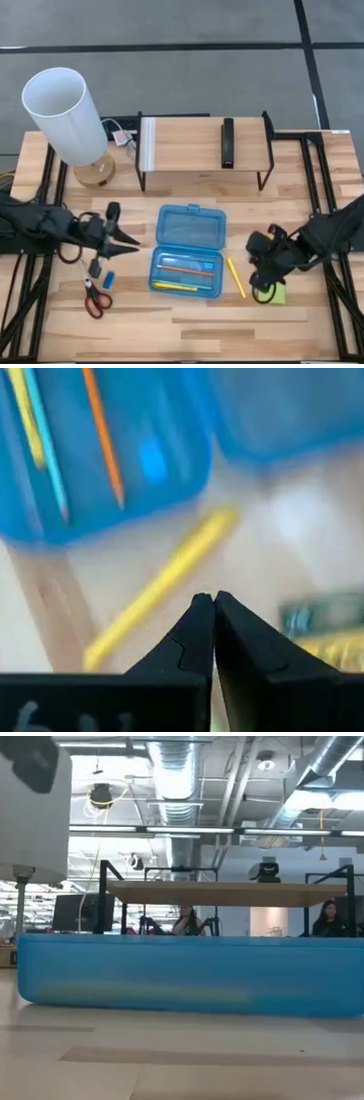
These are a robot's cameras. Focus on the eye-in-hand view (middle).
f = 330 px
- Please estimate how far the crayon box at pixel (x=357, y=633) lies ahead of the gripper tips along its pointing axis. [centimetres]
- About 4.5 cm.
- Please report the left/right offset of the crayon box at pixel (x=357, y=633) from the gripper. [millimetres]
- Approximately 79 mm right.
